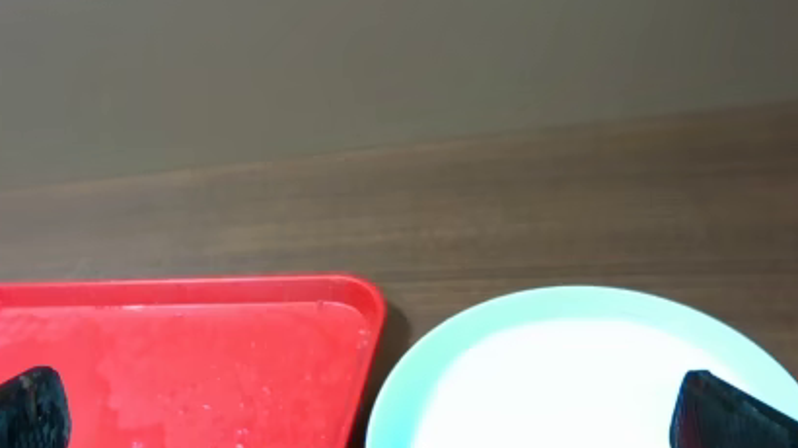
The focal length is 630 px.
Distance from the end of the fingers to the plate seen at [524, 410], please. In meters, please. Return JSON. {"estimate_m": 0.243}
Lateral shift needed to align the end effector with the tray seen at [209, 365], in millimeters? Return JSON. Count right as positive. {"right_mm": -102}
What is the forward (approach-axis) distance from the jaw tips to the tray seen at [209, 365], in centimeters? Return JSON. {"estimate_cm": 23.4}
